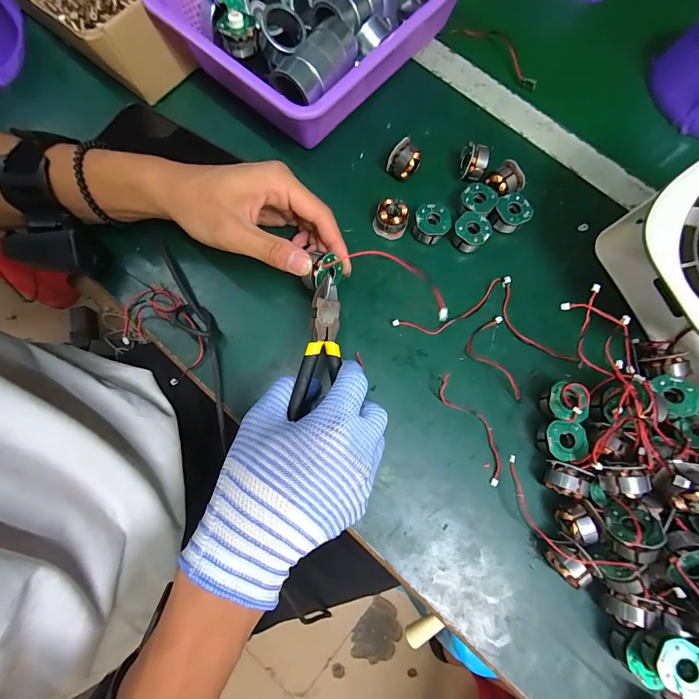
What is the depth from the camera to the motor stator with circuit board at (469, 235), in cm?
31.8
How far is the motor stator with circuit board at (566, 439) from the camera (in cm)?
27.3
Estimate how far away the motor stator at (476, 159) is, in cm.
33.2
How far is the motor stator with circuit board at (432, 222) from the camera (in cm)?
31.8
